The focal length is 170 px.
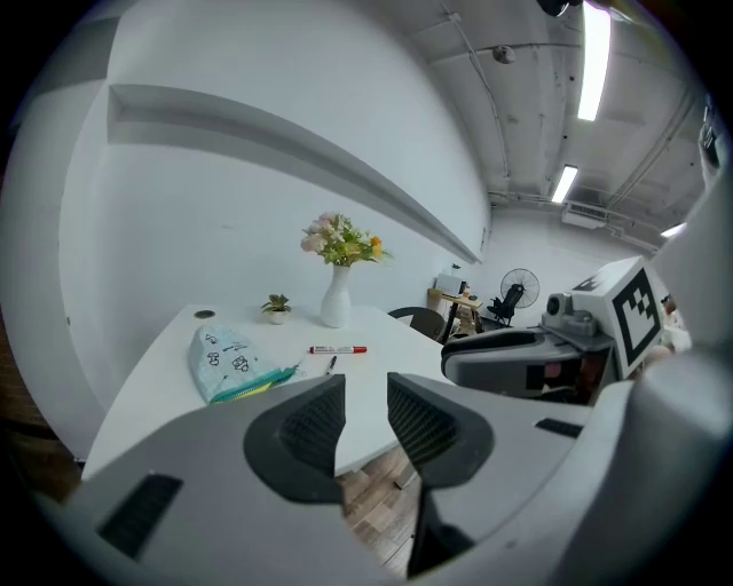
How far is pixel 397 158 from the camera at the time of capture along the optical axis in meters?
0.89

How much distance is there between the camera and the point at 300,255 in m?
0.81

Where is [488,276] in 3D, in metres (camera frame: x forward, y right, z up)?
(4.023, 3.181, 0.431)

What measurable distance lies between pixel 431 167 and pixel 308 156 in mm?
1030

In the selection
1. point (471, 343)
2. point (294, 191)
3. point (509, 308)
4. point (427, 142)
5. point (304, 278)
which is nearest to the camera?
point (471, 343)

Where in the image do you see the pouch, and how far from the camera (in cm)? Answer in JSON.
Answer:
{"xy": [233, 364], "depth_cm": 22.9}

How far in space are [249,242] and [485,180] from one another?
4.28 metres

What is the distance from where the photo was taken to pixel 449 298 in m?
1.97

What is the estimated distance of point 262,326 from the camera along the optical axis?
1.474 ft

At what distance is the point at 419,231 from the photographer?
61.76 inches

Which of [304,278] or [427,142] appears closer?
[304,278]

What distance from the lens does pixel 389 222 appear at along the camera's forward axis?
1219 millimetres

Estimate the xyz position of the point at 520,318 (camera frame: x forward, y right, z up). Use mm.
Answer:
(3513, 3853, -662)

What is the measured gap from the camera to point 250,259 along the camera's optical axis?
0.64m

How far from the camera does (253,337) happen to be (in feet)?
1.26

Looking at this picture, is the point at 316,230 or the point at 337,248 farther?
the point at 337,248

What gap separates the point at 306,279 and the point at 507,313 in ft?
14.95

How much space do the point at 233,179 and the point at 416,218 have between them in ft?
4.54
